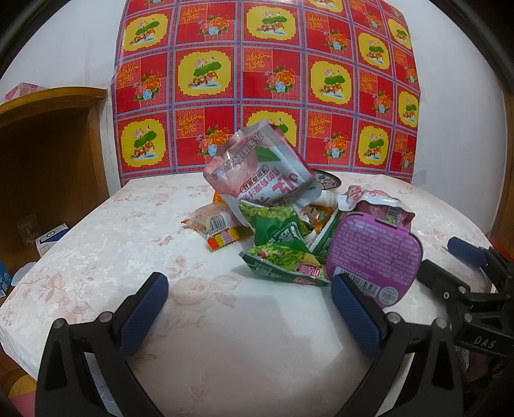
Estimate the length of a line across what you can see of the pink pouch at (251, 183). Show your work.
Real span ≈ 6.3 cm
Endpoints: (227, 203), (295, 150)
Apparent span = √((295 - 227)² + (203 - 150)²) = 86 px
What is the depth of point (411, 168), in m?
0.478
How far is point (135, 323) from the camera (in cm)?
6.8
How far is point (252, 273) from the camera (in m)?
0.129
